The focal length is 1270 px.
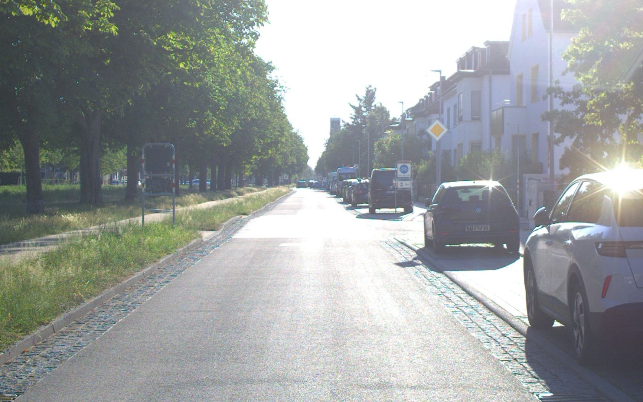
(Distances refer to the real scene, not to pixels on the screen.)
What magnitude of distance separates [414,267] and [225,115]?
48.4 meters

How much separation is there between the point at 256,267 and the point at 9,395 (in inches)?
475

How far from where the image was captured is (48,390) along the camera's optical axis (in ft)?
31.4

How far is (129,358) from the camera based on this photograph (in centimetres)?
1119

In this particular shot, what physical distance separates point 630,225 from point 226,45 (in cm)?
4169

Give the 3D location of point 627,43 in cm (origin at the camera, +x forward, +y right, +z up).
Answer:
(2592, 624, 319)

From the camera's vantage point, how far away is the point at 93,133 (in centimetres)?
4958

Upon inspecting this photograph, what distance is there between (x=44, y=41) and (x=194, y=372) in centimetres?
2202

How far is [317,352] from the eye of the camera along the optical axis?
37.4 feet

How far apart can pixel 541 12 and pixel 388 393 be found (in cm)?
4928

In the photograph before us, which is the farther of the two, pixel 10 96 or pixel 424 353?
pixel 10 96

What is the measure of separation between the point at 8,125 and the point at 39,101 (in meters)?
4.32

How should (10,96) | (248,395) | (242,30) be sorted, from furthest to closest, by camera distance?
1. (242,30)
2. (10,96)
3. (248,395)

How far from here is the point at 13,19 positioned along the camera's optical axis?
96.4 ft

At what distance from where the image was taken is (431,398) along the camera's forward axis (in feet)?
30.4

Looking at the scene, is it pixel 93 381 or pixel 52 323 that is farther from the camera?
pixel 52 323

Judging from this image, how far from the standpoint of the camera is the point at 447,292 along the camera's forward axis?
1793cm

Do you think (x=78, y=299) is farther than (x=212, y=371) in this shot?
Yes

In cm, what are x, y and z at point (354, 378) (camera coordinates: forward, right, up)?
(1020, 26, -141)

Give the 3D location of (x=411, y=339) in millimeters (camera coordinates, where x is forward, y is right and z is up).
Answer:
(12593, 892, -1363)

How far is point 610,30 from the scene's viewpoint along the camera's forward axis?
83.8 feet

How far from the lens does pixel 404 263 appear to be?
23.4m

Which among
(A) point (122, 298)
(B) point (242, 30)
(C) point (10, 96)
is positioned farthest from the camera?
(B) point (242, 30)
